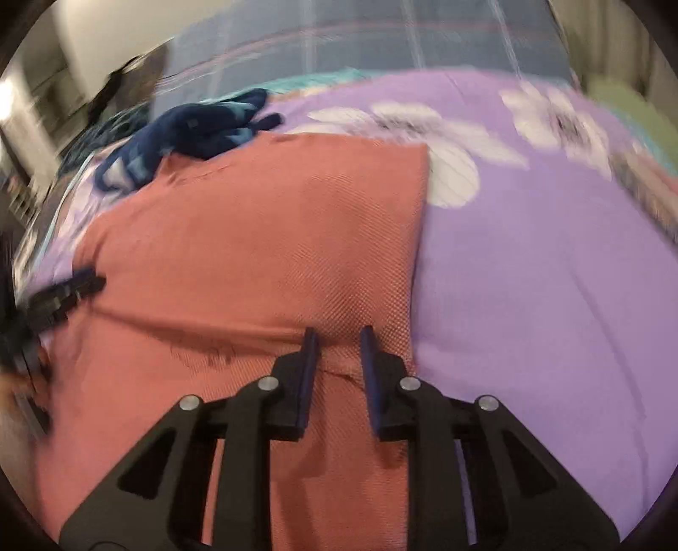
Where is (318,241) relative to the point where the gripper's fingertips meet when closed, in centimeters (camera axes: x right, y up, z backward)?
(-1.2, 5.1, -0.7)

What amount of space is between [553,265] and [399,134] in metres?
0.154

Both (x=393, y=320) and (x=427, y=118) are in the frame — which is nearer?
(x=393, y=320)

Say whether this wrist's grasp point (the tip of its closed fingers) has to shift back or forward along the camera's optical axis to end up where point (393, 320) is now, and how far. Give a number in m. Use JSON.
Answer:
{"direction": "back", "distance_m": 0.028}

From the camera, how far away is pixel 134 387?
0.370 feet

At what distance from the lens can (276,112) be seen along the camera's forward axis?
0.380m

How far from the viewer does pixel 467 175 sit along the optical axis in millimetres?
145

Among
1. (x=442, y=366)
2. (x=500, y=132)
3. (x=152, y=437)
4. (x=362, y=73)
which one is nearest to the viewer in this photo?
(x=152, y=437)

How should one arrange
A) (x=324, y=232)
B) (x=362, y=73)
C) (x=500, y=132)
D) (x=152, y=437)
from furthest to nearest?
(x=362, y=73), (x=500, y=132), (x=324, y=232), (x=152, y=437)

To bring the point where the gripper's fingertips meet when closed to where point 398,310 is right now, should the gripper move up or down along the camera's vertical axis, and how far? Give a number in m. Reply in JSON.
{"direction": "up", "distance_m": 0.020}

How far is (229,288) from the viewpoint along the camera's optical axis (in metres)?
0.137

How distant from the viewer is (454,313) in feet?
0.325

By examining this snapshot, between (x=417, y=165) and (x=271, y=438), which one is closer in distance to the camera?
(x=271, y=438)

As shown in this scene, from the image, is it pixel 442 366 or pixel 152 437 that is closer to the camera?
pixel 152 437

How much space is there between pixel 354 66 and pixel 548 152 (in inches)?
22.35

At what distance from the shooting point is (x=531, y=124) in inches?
10.29

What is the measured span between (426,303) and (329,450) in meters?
0.070

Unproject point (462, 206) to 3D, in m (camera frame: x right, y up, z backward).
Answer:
(0.068, 0.035, -0.130)

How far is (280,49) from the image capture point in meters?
0.554

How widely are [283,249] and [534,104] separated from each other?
473 mm

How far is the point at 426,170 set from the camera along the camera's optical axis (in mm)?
148

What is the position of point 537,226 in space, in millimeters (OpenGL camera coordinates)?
(111, 24, -114)

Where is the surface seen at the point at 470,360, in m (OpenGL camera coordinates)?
(0.050, -0.035, -0.087)

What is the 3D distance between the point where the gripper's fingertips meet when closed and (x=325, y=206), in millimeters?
77

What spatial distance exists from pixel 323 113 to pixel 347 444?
0.319 meters

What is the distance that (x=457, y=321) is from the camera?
0.317 feet

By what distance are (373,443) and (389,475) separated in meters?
0.014
